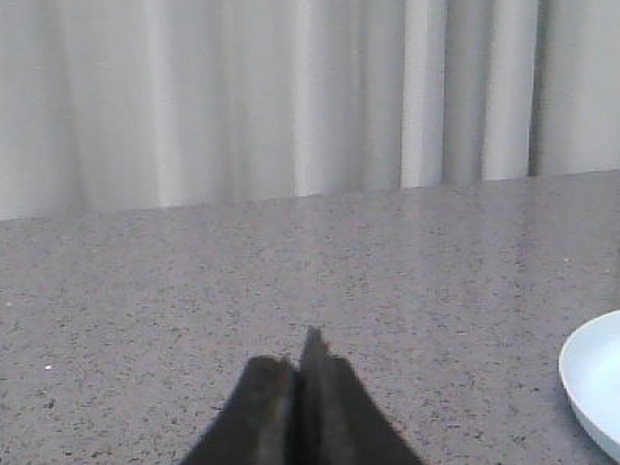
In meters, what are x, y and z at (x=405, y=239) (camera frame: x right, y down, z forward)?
(0.080, 0.006, 0.641)

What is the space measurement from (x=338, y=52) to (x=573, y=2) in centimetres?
23.8

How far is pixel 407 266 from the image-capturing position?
590mm

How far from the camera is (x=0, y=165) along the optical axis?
69.7 cm

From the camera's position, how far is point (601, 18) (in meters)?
0.754

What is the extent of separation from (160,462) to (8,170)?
1.365 feet

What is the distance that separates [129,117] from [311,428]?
64.8 cm

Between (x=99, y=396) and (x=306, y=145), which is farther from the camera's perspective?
(x=306, y=145)

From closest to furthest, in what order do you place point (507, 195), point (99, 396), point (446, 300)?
point (99, 396) → point (446, 300) → point (507, 195)

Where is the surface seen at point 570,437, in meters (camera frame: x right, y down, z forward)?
(0.131, 0.103, 0.390)

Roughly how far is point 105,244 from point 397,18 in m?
0.340

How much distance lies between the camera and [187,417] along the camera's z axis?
41.6cm

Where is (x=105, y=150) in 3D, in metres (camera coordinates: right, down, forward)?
(-0.195, -0.079, 0.733)

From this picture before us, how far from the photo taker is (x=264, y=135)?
29.54 inches

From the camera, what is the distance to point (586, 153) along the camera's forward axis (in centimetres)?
80.5

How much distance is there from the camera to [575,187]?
0.750 meters

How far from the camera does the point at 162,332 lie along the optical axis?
505 millimetres

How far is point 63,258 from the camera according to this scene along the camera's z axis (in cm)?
62.8

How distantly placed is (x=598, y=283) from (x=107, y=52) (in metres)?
0.460

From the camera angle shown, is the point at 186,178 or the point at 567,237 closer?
the point at 567,237

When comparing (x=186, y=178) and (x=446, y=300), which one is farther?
(x=186, y=178)

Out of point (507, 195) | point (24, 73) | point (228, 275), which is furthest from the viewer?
point (507, 195)

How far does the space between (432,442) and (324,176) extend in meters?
0.402
